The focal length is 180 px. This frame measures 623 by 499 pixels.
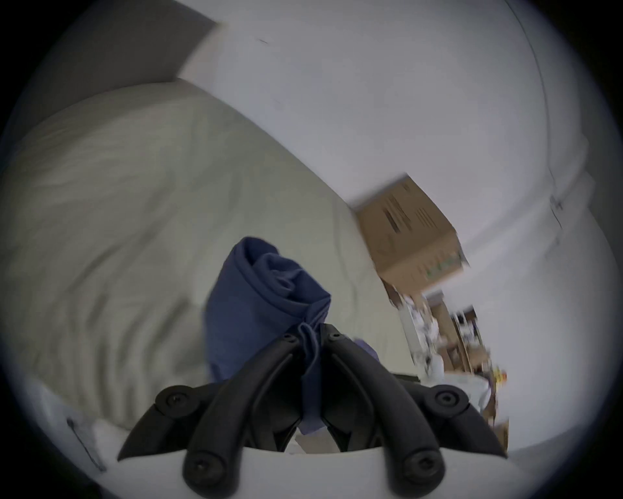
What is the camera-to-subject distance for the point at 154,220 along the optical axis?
0.773ft

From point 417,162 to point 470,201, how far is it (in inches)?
34.11

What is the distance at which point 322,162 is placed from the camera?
1.060 m

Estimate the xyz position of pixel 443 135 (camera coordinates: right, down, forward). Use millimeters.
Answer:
(907, -789, 897)

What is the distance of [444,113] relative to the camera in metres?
0.772

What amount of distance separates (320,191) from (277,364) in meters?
0.987

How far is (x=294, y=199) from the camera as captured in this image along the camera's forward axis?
67.5cm

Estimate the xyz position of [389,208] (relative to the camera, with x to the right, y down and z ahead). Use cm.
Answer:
(51.2, -27.5, 112.9)

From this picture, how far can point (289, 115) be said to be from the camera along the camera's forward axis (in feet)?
2.703

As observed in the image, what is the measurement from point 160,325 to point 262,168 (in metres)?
0.595

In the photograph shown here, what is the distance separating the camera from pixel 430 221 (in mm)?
874

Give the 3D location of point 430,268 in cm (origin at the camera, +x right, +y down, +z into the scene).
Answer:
(72.2, 11.1, 97.0)

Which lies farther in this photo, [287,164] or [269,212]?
[287,164]

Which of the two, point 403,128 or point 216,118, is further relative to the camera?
point 403,128

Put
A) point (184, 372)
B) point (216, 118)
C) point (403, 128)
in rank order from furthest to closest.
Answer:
point (403, 128) > point (216, 118) > point (184, 372)

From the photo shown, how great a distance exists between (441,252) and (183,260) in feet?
3.640

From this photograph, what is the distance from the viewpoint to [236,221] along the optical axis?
39.0 centimetres

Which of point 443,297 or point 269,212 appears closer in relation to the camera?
point 269,212

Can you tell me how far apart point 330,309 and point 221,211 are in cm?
36.4

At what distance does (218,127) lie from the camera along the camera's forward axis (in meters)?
0.541

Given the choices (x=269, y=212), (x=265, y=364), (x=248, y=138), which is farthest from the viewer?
(x=248, y=138)

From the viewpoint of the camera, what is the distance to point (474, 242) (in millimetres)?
1841

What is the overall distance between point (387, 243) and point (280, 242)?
29.80 inches
